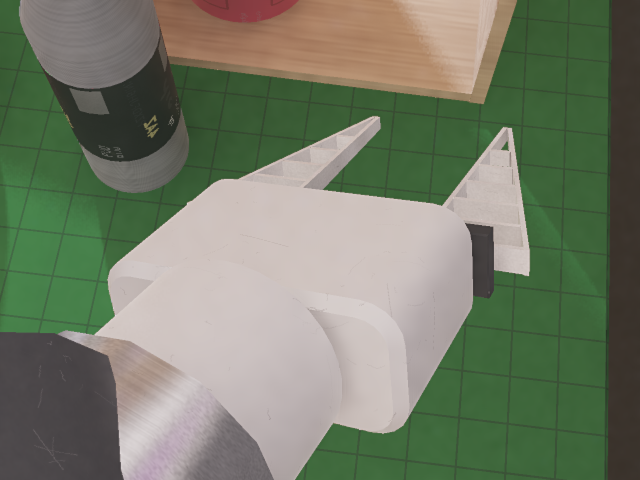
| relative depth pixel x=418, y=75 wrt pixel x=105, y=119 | 10.0 cm. |
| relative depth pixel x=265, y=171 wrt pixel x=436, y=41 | -22.5 cm. |
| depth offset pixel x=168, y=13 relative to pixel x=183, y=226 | 30.5 cm. |
